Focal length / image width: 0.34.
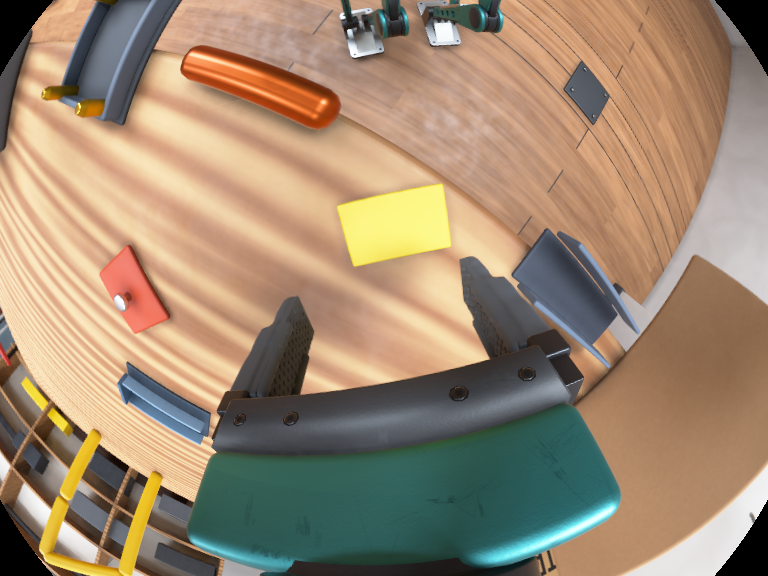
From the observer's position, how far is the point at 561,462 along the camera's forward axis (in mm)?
34

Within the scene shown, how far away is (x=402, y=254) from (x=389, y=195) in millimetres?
44

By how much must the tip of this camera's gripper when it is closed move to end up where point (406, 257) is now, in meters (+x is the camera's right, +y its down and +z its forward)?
(0.018, -0.029, 0.043)

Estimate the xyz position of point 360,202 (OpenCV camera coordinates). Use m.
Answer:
(-0.016, -0.058, 0.172)

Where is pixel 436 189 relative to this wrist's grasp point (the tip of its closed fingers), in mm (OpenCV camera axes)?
(37, -73, 15)

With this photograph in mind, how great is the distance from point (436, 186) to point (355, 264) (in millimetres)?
81

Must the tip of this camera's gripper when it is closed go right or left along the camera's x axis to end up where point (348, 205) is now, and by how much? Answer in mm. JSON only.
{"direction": "left", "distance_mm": 23}

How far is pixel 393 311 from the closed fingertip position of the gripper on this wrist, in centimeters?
6.7

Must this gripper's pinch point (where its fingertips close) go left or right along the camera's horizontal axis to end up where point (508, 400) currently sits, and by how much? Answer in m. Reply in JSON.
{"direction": "right", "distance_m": 0.029}

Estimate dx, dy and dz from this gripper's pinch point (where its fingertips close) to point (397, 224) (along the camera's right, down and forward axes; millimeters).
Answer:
(11, -50, 27)

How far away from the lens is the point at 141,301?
197 millimetres

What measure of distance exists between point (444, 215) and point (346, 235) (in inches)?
2.77

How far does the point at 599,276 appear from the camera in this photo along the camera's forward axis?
0.160 m

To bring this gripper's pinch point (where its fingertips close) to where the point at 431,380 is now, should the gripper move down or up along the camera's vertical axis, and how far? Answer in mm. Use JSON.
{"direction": "down", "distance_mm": 18}

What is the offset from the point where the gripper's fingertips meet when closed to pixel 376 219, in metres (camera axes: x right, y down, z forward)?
(-0.004, -0.053, 0.024)

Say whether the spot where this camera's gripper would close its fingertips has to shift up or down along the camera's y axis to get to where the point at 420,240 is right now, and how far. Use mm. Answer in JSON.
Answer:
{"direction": "up", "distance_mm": 40}

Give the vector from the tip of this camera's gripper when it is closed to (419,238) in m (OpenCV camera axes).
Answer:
(0.026, -0.041, 0.032)

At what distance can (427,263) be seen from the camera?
0.653 ft

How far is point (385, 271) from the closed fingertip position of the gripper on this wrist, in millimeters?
51

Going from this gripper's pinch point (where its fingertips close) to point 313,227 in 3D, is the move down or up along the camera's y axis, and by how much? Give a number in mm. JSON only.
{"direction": "up", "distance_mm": 49}
